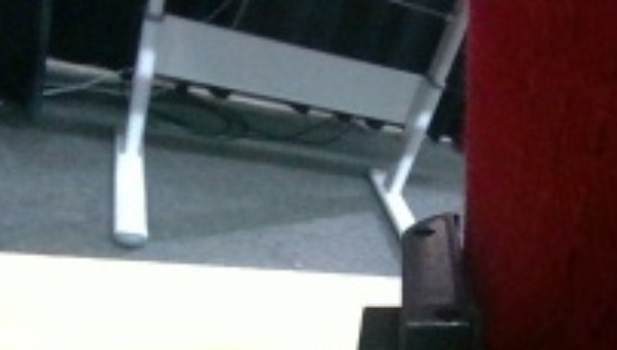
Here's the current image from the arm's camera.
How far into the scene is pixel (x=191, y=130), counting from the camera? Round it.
That's 2.0 meters.
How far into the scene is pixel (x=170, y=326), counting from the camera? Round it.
That's 0.5 meters.
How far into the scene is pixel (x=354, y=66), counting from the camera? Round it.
That's 1.8 meters.
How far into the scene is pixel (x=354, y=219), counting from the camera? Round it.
That's 1.8 meters.
